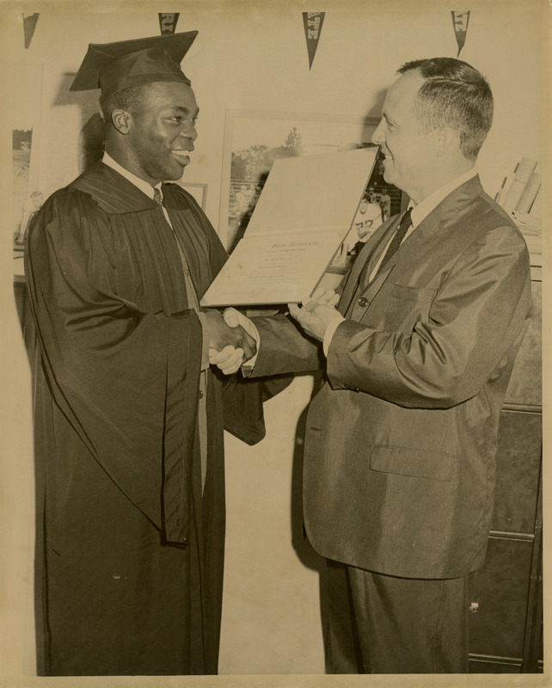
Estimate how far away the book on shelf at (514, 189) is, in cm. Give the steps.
Edges: (529, 158), (503, 209)
True size ≈ 20.0 cm
Size in the image = √((529 - 503)² + (209 - 158)²) = 57 px
Focal length ≈ 710 px
Depth = focal length × true size / size in the image = 710 × 20.0 / 57 = 249.1 cm
